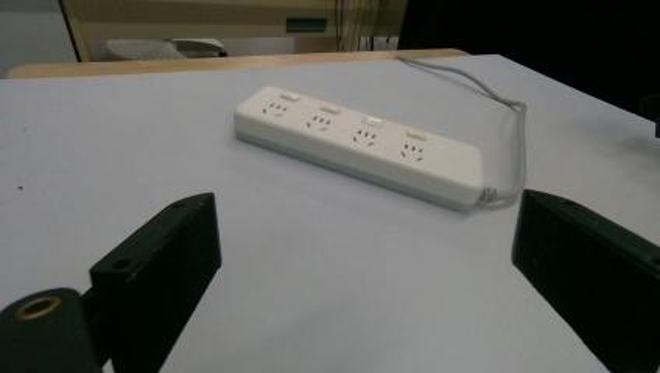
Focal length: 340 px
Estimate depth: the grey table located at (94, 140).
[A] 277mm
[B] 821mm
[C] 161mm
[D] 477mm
A
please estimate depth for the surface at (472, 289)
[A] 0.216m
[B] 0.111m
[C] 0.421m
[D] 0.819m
A
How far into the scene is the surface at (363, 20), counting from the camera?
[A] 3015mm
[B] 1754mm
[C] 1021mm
B
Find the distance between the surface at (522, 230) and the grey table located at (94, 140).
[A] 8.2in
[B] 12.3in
B
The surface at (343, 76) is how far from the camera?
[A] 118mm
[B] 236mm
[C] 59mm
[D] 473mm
D
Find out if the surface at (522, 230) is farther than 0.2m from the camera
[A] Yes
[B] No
B
